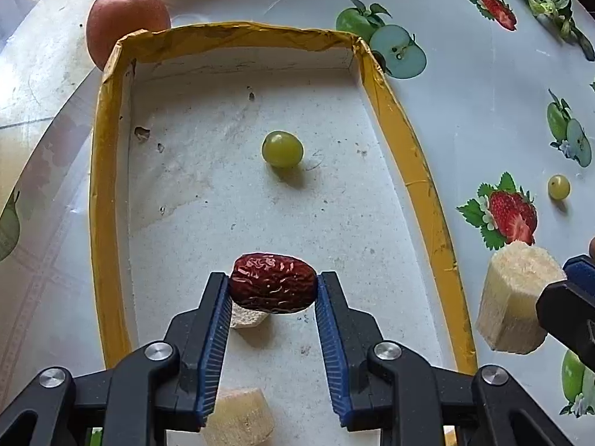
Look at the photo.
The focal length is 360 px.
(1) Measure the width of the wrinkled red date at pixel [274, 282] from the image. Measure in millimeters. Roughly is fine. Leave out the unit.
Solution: 20
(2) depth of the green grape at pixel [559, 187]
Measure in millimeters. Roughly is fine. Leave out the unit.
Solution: 260
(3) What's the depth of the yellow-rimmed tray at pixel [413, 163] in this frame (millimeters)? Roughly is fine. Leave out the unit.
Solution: 221
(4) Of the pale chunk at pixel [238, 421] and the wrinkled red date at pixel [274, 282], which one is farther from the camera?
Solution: pale chunk
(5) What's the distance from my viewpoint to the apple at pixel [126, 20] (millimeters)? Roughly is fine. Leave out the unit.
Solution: 221
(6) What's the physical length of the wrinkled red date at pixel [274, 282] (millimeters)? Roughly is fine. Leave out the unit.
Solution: 28
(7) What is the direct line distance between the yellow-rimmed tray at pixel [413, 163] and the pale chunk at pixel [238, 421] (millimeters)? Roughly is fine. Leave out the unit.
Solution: 182
